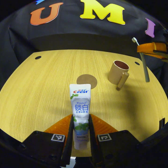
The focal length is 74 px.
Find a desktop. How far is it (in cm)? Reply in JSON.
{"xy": [38, 93], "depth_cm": 24.6}
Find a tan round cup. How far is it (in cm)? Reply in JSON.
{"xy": [117, 72], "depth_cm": 25.6}
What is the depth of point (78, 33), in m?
0.43
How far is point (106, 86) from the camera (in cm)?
29.0
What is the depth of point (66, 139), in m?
0.06
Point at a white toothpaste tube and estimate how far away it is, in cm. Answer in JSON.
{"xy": [80, 109], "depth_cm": 12.0}
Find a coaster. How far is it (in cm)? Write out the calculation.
Location: (86, 81)
Edges: (77, 77), (97, 83)
Size in the image = √((97 − 77)² + (83 − 77)²) = 21 px
Physical size ≈ 8.7 cm
Depth = focal length × physical size / size in the image = 74 × 8.7 / 21 = 30.7 cm
